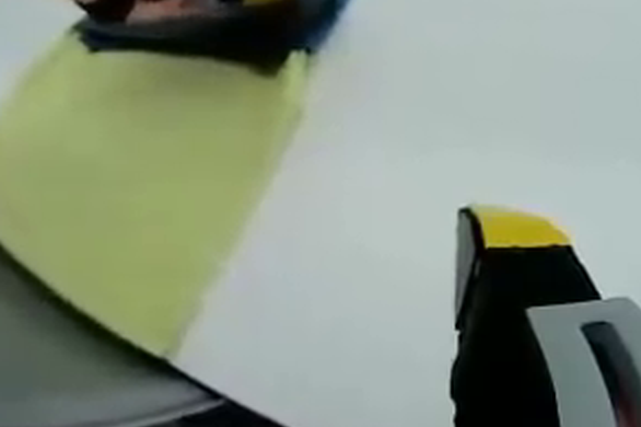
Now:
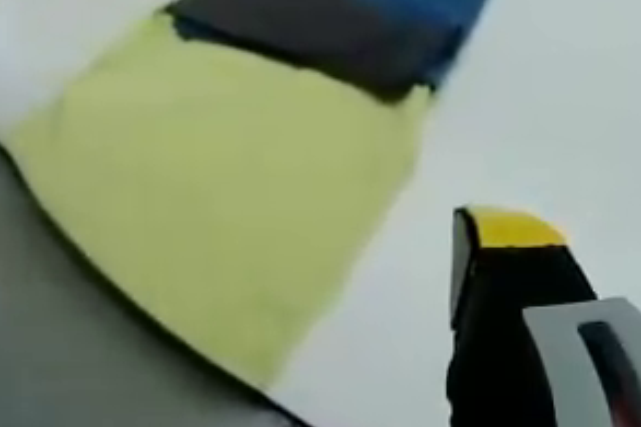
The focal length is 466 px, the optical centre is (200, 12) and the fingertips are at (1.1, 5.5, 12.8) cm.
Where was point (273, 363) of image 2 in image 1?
[177, 337]
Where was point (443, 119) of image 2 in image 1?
[339, 87]
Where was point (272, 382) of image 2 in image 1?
[177, 353]
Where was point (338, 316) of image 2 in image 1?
[237, 285]
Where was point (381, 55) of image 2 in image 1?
[274, 34]
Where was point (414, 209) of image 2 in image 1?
[310, 175]
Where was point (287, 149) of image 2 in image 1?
[187, 134]
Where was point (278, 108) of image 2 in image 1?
[185, 101]
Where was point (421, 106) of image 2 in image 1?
[311, 75]
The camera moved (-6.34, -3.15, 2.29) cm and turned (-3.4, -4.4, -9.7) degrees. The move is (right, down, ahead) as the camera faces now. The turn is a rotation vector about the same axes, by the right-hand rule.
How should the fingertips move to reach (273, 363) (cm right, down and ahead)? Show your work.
Match in image 1: (177, 337)
Lens distortion: too large to triangulate
Depth ≈ 20.6 cm
Right of the camera ≈ 4.1 cm
Down from the camera ≈ 19.9 cm
Offset = (right, down, depth) − fingertips = (4.1, 19.9, 20.6) − (1.1, 5.5, 12.8) = (3.0, 14.4, 7.8) cm
Would closing now pinch that exact spot? no
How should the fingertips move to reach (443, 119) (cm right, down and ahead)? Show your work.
Match in image 1: (339, 87)
Lens distortion: too large to triangulate
Depth ≈ 30.2 cm
Right of the camera ≈ 17.8 cm
Down from the camera ≈ 7.9 cm
Offset = (right, down, depth) − fingertips = (17.8, 7.9, 30.2) − (1.1, 5.5, 12.8) = (16.7, 2.4, 17.4) cm
Would closing now pinch that exact spot? no
